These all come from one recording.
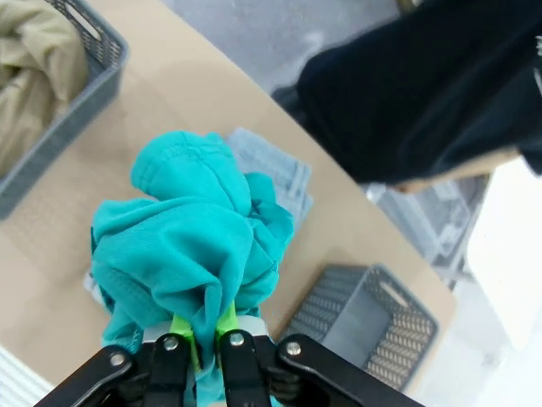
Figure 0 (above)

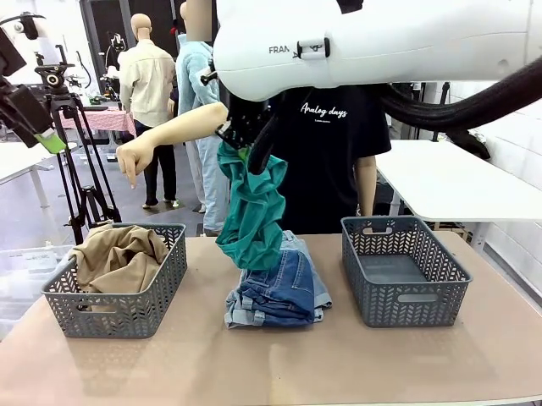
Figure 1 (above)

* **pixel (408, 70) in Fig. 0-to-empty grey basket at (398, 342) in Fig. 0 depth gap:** 115 millimeters.
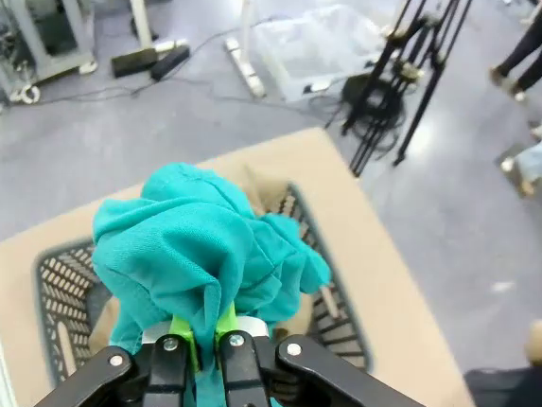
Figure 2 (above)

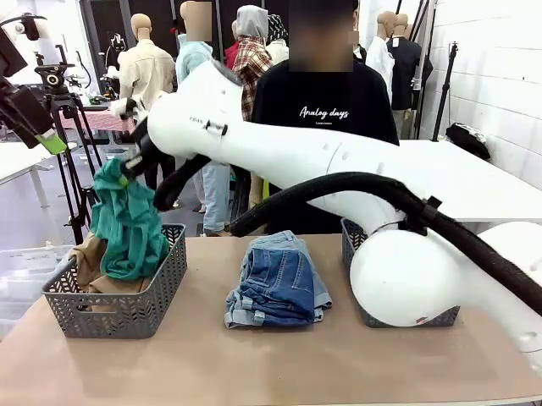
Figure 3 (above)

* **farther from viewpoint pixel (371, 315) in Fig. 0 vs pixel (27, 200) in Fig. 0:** Pixel (371, 315) in Fig. 0.
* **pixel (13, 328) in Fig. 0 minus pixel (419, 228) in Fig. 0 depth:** -1411 millimeters.
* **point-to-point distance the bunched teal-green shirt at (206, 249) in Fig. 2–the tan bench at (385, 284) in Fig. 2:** 393 millimeters.
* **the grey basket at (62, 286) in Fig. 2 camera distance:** 350 millimeters.
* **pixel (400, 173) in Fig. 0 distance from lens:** 618 millimeters.
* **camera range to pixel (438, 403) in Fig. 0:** 1440 millimeters.
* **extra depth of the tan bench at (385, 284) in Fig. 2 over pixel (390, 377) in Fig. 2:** 58 millimeters.
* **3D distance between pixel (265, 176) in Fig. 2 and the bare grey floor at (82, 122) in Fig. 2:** 1647 millimeters.
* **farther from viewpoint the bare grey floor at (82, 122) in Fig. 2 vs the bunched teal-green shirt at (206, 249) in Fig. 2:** The bare grey floor.
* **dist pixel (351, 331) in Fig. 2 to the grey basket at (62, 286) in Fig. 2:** 330 millimeters.
